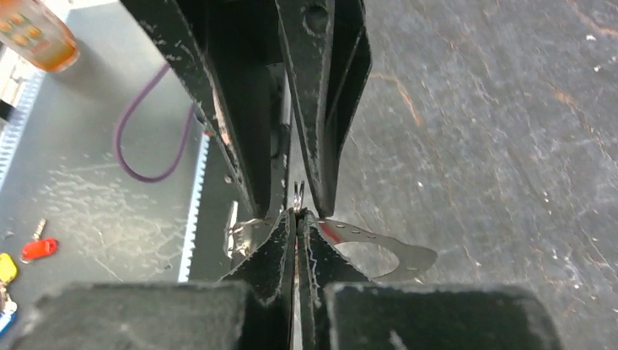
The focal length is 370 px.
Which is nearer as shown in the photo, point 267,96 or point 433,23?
point 267,96

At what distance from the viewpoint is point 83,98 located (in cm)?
59.7

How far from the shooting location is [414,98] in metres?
0.474

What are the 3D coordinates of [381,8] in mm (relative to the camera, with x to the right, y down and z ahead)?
(108, -247, 544)

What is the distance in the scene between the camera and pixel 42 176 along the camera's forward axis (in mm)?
547

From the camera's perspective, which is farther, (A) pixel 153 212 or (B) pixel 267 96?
(A) pixel 153 212

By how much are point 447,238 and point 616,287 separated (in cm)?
15.6

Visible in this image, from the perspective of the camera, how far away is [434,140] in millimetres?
447

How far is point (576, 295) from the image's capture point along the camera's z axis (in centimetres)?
35.5

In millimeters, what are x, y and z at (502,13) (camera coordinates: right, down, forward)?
(264, -219, 498)

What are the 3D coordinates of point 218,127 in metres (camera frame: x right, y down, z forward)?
(-0.035, -0.018, 0.141)

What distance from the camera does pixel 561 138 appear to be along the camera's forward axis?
41.7cm

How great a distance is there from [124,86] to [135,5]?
54.0 cm

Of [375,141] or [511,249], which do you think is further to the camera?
[375,141]

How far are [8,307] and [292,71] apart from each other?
0.562m

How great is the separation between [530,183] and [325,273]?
0.402 m

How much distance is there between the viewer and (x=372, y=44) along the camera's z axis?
52.2 cm

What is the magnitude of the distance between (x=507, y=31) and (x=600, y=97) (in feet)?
0.453

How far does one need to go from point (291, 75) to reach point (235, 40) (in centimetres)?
4.3

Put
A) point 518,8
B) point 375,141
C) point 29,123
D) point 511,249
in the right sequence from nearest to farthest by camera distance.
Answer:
point 511,249 → point 375,141 → point 518,8 → point 29,123

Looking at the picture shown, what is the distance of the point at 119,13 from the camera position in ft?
2.174

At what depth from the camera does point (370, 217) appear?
16.75 inches

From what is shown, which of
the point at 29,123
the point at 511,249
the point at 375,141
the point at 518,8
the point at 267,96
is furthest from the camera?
the point at 29,123
